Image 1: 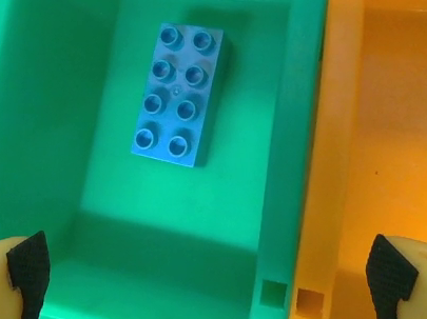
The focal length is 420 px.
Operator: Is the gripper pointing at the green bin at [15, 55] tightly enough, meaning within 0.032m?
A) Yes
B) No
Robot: B
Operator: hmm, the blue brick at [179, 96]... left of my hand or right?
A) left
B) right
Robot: A
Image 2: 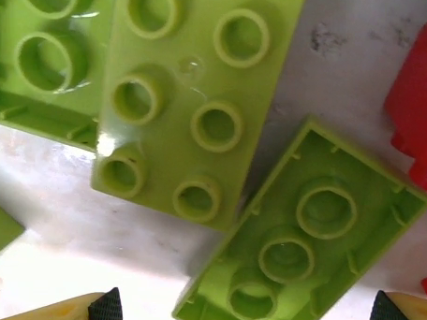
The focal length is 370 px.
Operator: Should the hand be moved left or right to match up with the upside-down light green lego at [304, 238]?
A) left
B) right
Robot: B
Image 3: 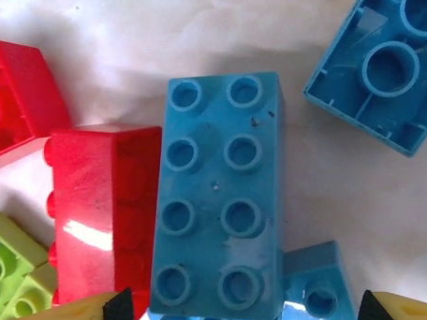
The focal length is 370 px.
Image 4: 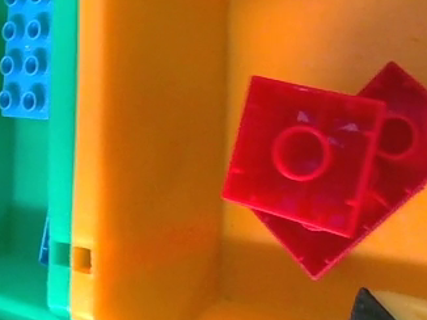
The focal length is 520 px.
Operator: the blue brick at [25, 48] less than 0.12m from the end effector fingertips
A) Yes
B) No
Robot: B
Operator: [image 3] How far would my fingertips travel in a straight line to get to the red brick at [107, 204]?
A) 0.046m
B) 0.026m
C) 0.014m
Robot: A
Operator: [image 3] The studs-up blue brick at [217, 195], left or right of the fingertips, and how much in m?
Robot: Left 0.007m
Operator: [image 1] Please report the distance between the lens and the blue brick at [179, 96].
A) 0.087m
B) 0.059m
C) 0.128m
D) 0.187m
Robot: D
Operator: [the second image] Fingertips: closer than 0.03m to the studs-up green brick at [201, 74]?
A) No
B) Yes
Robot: A
